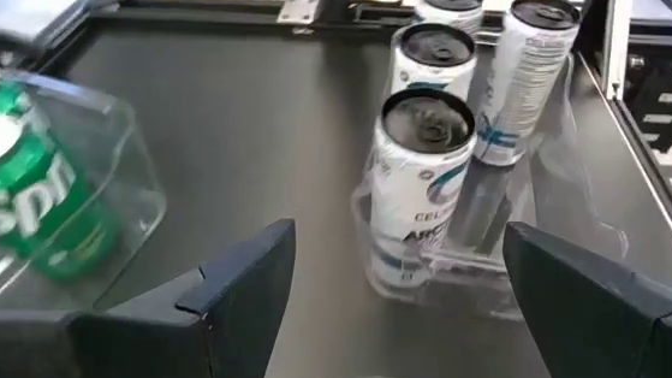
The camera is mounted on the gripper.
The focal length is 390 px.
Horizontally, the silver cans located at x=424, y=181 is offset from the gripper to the right.
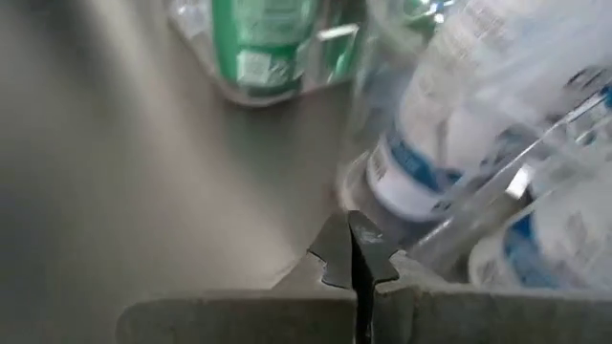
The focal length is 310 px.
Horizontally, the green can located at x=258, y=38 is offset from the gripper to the left.
